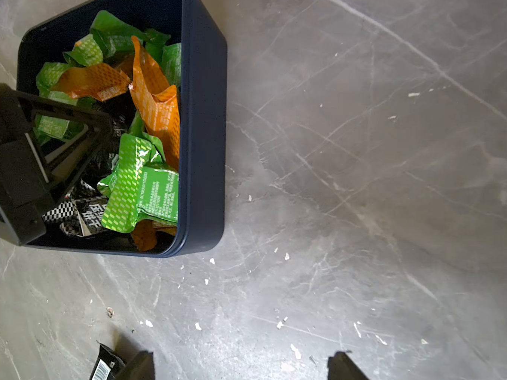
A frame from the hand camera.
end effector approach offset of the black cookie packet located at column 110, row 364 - 91 millimeters
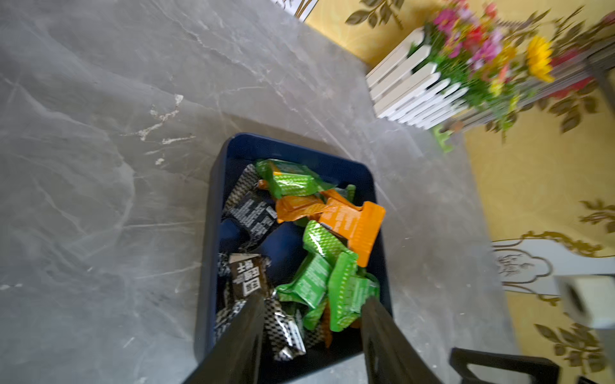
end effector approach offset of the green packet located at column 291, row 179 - 144 millimeters
